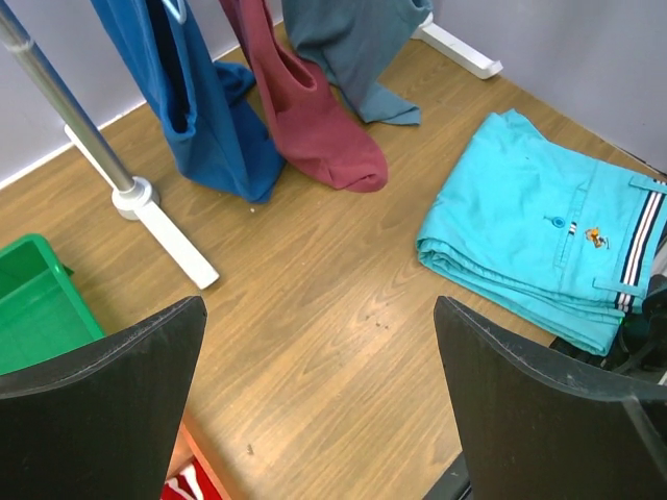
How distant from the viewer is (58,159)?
63.2cm

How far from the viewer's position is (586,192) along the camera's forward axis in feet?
1.84

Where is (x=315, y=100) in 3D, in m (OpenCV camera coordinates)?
(-0.033, -0.245, 0.646)

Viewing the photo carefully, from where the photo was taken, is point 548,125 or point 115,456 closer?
point 115,456

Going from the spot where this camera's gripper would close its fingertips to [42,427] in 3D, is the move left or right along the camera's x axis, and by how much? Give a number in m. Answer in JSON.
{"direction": "left", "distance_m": 0.043}

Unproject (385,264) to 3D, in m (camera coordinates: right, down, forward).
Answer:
(0.065, 0.012, 0.548)

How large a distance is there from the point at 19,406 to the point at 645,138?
31.31 inches

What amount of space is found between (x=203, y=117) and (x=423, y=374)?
39.0 centimetres

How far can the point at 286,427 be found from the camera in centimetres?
46.2

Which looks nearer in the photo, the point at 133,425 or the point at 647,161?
the point at 133,425

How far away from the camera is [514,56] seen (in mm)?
694

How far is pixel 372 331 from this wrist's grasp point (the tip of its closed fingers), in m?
0.37

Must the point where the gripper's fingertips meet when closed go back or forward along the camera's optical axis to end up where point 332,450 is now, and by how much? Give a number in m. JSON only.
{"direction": "forward", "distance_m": 0.301}

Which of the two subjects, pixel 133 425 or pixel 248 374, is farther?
pixel 248 374

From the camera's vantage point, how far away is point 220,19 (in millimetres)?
699

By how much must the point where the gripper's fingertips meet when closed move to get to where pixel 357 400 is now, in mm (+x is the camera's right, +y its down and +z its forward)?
(32, 150, 324)

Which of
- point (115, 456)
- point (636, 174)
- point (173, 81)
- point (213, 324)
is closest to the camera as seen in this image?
point (115, 456)

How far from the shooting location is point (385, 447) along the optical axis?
0.45 meters

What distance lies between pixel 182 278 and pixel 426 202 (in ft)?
1.17

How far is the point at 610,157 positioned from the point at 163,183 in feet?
2.24

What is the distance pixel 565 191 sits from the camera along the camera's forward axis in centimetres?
56.6

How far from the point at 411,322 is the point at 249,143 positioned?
349 mm

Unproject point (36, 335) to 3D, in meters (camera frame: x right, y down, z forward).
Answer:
(-0.378, 0.102, 0.509)

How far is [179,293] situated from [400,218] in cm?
31.7

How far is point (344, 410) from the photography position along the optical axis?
469 mm

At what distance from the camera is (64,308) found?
52.5 cm

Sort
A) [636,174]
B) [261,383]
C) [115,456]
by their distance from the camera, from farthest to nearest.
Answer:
[636,174] > [261,383] > [115,456]
